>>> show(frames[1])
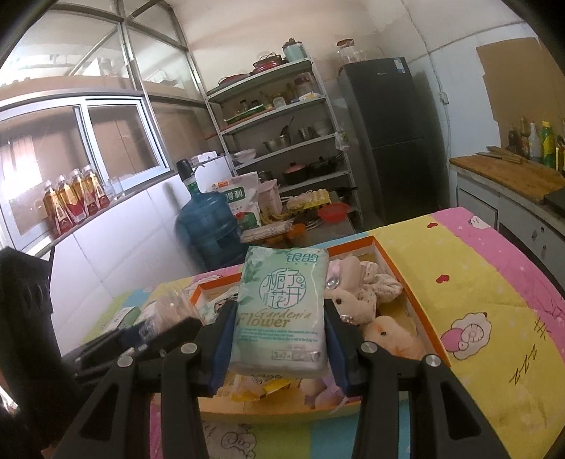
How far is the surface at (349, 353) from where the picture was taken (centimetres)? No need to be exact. 7 cm
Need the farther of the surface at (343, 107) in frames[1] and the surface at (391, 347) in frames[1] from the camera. the surface at (343, 107) in frames[1]
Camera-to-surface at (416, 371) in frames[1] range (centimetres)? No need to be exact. 6 cm
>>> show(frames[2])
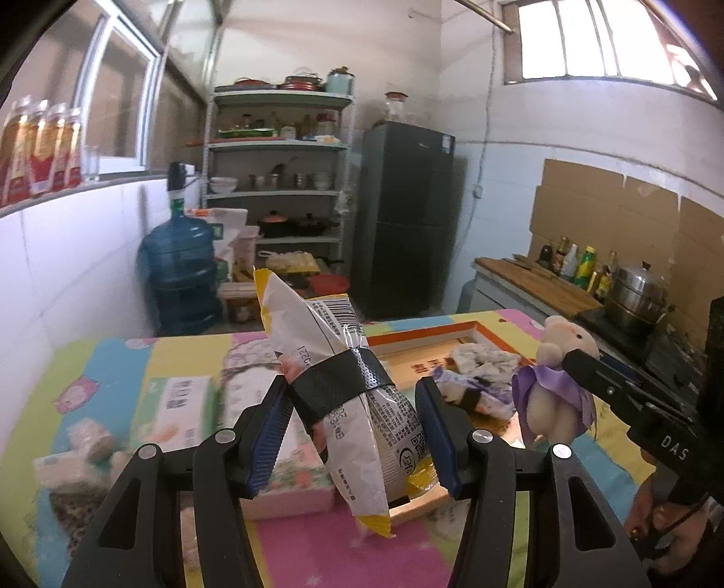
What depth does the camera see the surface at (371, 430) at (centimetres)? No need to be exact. 9 cm
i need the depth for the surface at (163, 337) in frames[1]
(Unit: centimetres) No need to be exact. 12 cm
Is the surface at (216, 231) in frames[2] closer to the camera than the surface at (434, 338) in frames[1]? nope
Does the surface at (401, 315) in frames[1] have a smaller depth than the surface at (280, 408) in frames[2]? nope
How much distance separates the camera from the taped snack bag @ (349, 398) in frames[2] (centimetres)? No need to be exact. 10 cm
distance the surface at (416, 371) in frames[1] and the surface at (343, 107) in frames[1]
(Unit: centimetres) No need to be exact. 230 cm
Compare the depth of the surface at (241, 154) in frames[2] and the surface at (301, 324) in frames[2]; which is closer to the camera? the surface at (301, 324) in frames[2]
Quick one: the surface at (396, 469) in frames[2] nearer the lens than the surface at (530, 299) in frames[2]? yep
